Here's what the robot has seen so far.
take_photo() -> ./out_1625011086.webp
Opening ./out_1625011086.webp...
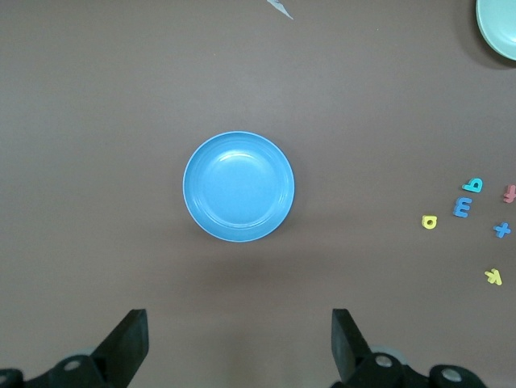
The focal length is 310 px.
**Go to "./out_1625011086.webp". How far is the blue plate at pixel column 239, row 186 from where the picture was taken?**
22.5 inches

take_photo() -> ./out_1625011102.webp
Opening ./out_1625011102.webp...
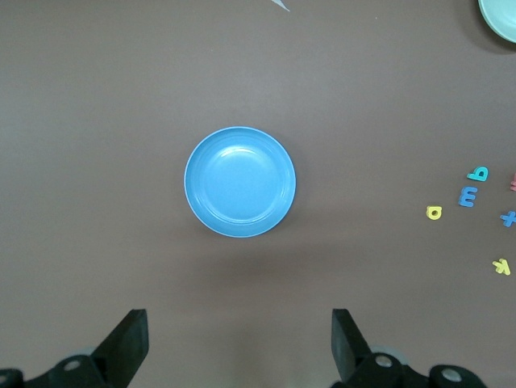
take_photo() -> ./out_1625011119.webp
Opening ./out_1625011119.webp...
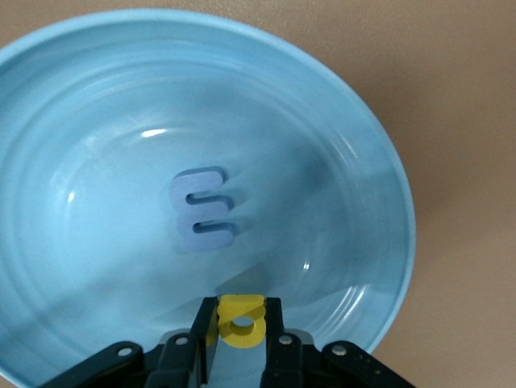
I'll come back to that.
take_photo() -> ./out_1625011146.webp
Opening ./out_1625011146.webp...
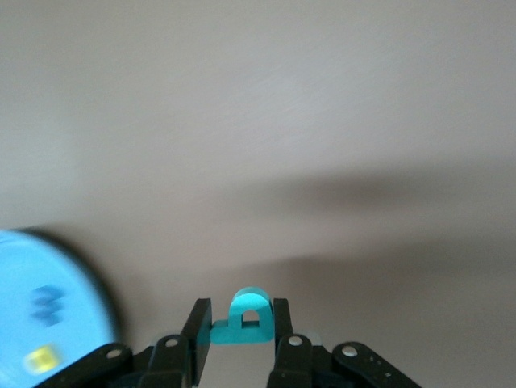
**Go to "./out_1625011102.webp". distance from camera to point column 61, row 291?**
24.2 inches

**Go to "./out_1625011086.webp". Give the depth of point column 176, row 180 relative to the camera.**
22.6 inches

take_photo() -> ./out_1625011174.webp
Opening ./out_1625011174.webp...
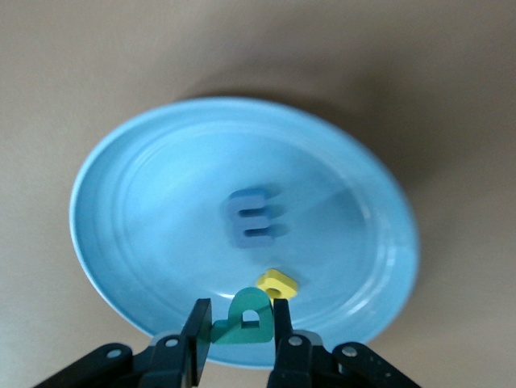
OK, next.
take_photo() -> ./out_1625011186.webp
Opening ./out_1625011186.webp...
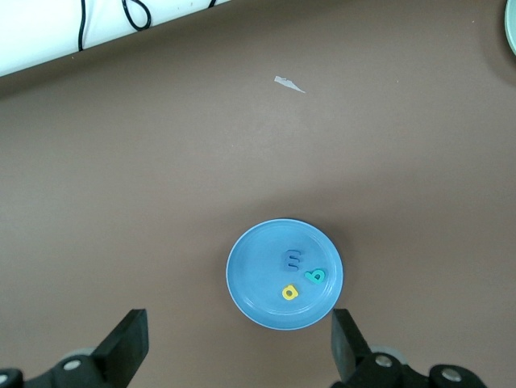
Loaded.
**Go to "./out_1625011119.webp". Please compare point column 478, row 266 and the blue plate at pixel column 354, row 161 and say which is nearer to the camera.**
the blue plate at pixel column 354, row 161

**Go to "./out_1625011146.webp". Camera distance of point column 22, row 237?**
10.5 inches

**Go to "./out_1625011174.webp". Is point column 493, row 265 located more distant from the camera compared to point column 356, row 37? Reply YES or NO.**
YES

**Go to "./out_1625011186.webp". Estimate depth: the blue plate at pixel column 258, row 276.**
21.7 inches

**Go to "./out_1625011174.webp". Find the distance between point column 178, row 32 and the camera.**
5.6 inches

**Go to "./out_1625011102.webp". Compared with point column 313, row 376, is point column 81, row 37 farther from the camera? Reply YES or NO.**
NO

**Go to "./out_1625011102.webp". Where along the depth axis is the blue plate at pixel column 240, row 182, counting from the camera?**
22.5 inches

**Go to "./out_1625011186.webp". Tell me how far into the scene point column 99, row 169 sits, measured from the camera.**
21.8 inches

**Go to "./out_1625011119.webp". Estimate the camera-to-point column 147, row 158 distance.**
5.1 inches

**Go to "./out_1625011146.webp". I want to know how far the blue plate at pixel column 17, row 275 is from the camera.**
11.9 inches

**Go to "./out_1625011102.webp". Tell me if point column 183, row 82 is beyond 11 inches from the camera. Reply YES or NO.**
YES

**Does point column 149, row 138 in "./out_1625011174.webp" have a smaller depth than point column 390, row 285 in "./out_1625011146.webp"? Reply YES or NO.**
YES

